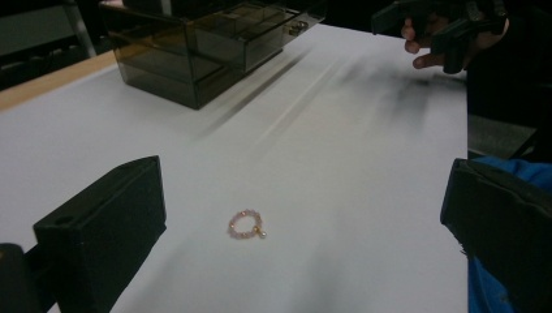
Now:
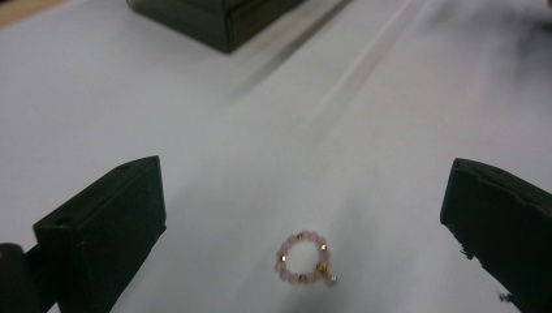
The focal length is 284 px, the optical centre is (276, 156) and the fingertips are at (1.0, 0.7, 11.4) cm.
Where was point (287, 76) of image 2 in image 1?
[238, 121]
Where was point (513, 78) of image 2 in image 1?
[392, 114]
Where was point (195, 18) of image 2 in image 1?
[173, 87]
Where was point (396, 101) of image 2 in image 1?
[313, 132]
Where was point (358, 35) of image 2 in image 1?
[290, 93]
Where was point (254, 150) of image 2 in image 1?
[214, 167]
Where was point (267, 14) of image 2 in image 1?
[225, 82]
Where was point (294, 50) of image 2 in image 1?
[245, 104]
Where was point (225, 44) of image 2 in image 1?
[195, 104]
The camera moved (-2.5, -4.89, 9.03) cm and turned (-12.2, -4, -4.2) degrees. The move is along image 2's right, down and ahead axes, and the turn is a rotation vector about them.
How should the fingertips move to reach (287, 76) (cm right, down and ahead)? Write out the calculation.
In image 1: (238, 121)
Lens distortion: small
Without the rotation = (238, 121) rotated by (12.2, 4, 4.2) degrees = (262, 55)
Parallax in x = 262 − 287 = -25 px
Pixels from centre = 262 − 276 = -14 px
Depth = (focal length × move right − pixels from centre × move ahead) ÷ parallax = (284 × (-2.5) − (-14) × 9.03) ÷ (-25) = (-710 − (-126.42)) ÷ (-25) = -583.58 ÷ (-25) = 23.3 cm
Right of the camera = (x − centre x) × depth ÷ focal length = (287 − 276) × 23.3 ÷ 284 = 0.9 cm
Down from the camera = (y − centre y) × depth ÷ focal length = (76 − 156) × 23.3 ÷ 284 = -6.6 cm
Offset = (right, down, depth) − fingertips = (0.9, -6.6, 23.3) − (1.0, 0.7, 11.4) = (-0.1, -7.3, 11.9) cm
Between the fingers? no
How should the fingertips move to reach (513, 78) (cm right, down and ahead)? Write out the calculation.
In image 1: (392, 114)
Lens distortion: small
Without the rotation = (392, 114) rotated by (12.2, 4, 4.2) degrees = (428, 57)
Parallax in x = 428 − 513 = -85 px
Pixels from centre = 428 − 276 = 152 px
Depth = (focal length × move right − pixels from centre × move ahead) ÷ parallax = (284 × (-2.5) − 152 × 9.03) ÷ (-85) = (-710 − 1372.56) ÷ (-85) = -2082.56 ÷ (-85) = 24.5 cm
Right of the camera ≈ 20.8 cm
Down from the camera ≈ -6.8 cm
Offset = (right, down, depth) − fingertips = (20.8, -6.8, 24.5) − (1.0, 0.7, 11.4) = (19.8, -7.5, 13.1) cm
Between the fingers? no
